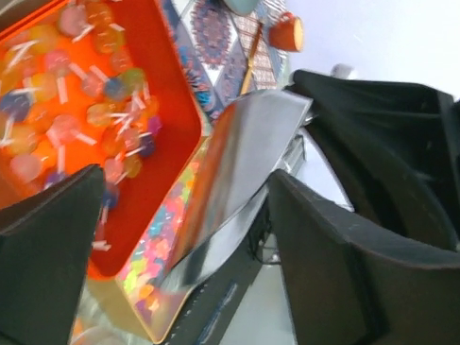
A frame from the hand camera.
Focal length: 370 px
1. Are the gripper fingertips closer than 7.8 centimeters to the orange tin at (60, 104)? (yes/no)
no
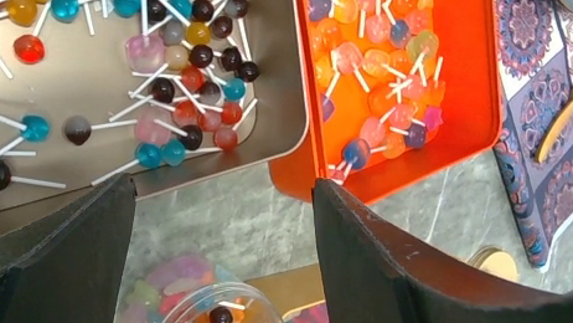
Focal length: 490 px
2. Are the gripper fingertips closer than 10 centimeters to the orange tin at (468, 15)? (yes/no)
no
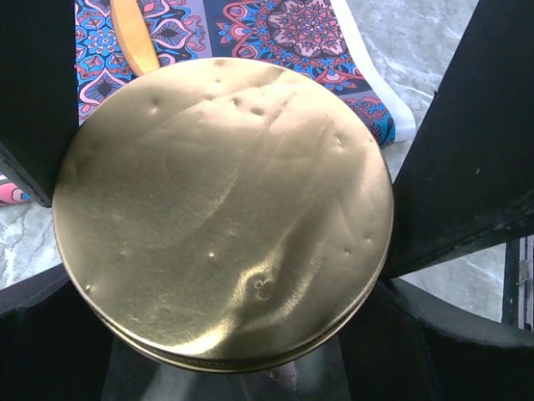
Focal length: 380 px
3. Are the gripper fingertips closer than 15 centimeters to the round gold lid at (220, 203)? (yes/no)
yes
